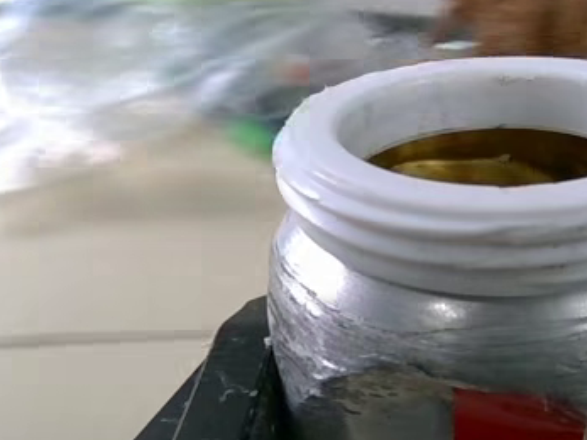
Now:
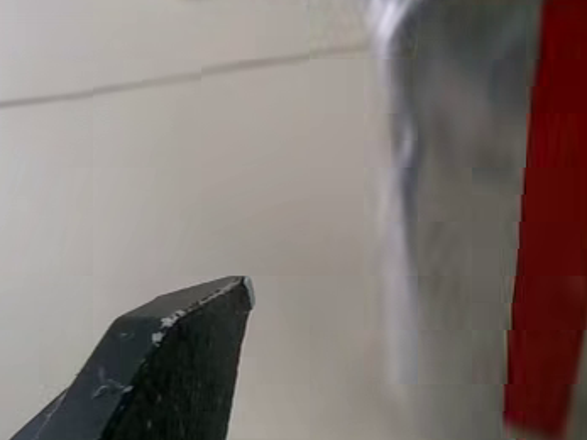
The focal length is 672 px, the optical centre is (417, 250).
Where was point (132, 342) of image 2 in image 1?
on the gripper
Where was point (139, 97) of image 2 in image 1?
out of view
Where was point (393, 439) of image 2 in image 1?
out of view
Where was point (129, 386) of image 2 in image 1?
on the gripper
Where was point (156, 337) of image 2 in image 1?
on the gripper
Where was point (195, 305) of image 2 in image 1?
on the gripper
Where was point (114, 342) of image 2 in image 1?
on the gripper
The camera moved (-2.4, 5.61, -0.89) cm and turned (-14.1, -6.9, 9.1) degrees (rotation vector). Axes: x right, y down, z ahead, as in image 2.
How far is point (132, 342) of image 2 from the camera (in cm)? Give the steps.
Match in image 1: it moves with the camera, so can't triangulate
Depth by eye ≈ 6.9 cm
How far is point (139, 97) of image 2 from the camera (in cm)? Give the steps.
Match in image 1: out of view, so can't triangulate
Depth by eye ≈ 22.8 cm
